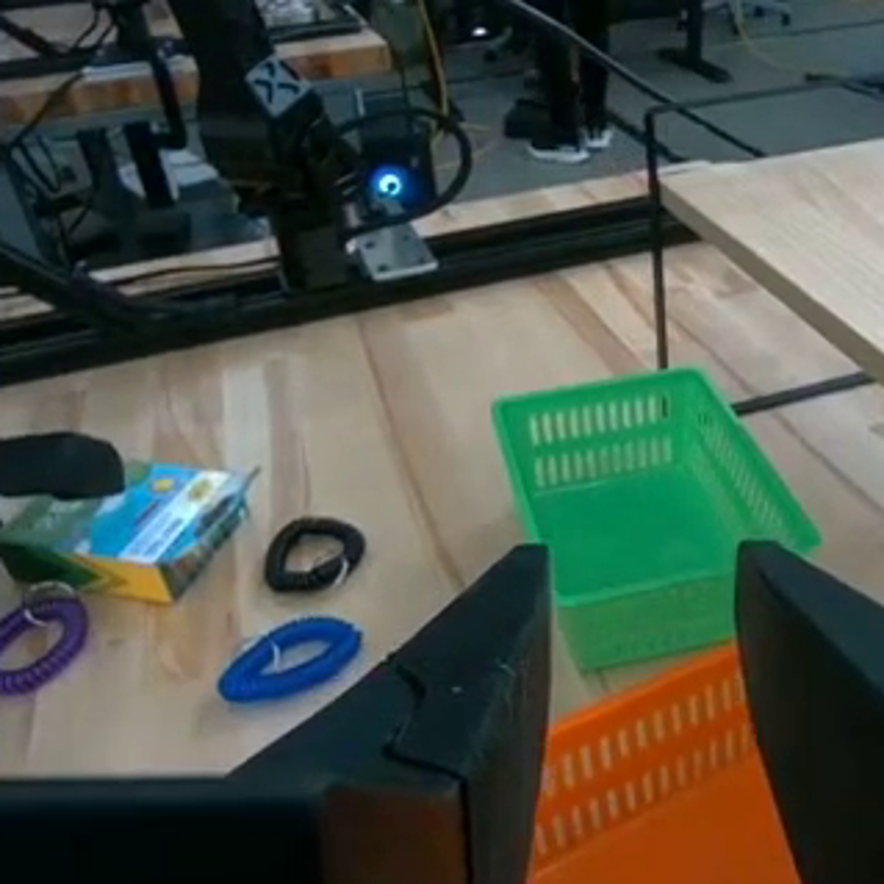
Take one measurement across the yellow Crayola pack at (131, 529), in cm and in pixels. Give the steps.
Physical size ≈ 10.7 cm
Edge pixels: (18, 514), (222, 541)
Size in the image = √((222 − 18)² + (541 − 514)²) = 206 px
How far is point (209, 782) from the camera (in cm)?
3.6
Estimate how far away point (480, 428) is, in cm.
54.3
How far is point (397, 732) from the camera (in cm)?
6.3
